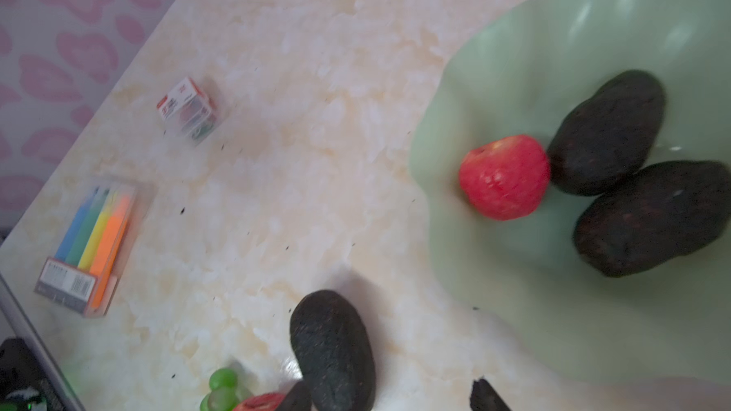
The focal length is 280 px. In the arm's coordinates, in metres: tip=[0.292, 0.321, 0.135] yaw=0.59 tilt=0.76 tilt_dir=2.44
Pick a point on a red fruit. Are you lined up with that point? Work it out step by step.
Red fruit: at (504, 176)
Spot straight below the gripper: (426, 350)
Offset right in the picture: about 0.058 m
Offset up in the picture: about 0.102 m
Picture right, in the arm's axes = (cos(yaw), sin(yaw)) = (cos(0.59), sin(0.59)) = (0.831, 0.556)
Picture up, in the arm's axes = (-sin(yaw), cos(yaw)) = (-0.556, 0.831)
Move = offset right * picture right + offset up * picture up = 0.058 * (0.831, 0.556) + 0.102 * (-0.556, 0.831) = (-0.009, 0.117) m
Goal = tip + move = (0.292, 0.321) + (-0.009, 0.117) = (0.283, 0.438) m
Length of the move = sqrt((-0.009)^2 + 0.117^2) = 0.117 m
Lined up (within 0.02 m)? 0.117 >= 0.02, so no
